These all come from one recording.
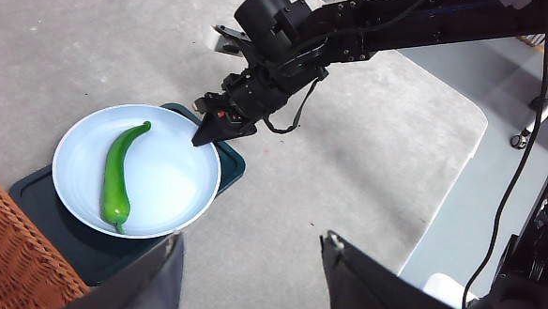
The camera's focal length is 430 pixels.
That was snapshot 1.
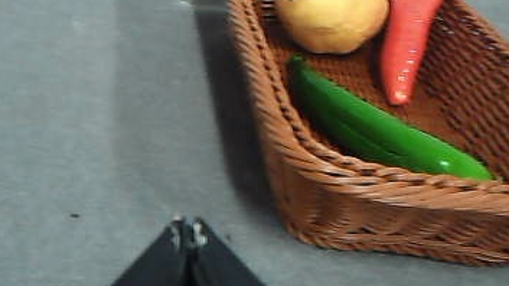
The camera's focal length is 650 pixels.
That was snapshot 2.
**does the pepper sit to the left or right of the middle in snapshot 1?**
Left

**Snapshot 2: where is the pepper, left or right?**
Right

